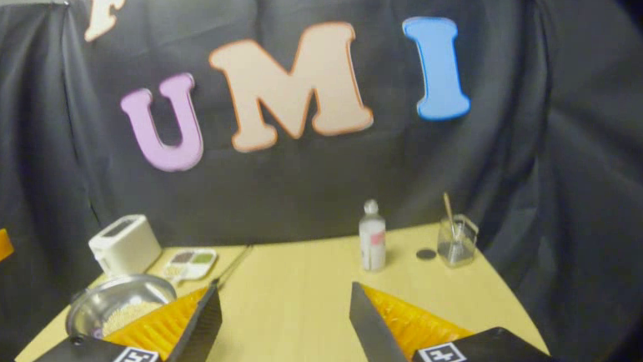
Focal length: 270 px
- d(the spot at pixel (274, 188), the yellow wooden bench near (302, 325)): 0.419m
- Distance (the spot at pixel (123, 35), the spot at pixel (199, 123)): 0.421m
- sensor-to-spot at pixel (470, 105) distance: 0.636m
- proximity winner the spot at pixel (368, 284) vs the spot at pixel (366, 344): The spot at pixel (366, 344)
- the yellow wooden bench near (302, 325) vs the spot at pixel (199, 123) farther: The spot at pixel (199, 123)
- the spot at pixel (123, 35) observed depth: 0.506m
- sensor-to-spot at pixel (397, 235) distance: 0.784m
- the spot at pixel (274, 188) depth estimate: 0.731m
